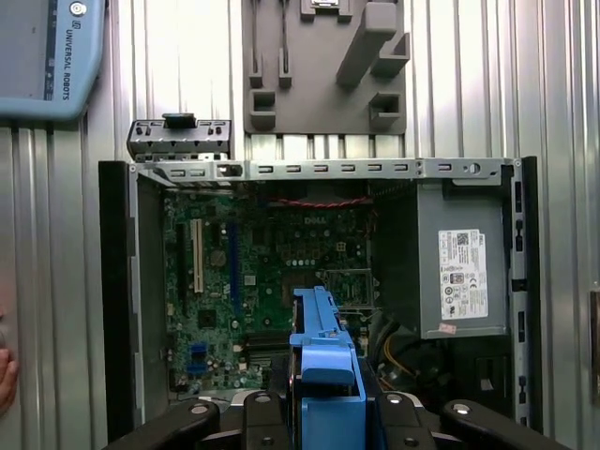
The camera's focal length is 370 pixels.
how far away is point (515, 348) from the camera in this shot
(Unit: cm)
31.6

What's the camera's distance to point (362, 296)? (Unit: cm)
44.0

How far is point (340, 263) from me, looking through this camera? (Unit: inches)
17.8

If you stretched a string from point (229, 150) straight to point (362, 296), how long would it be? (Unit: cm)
23.0

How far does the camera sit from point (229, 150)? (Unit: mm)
334

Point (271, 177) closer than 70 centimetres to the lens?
Yes.

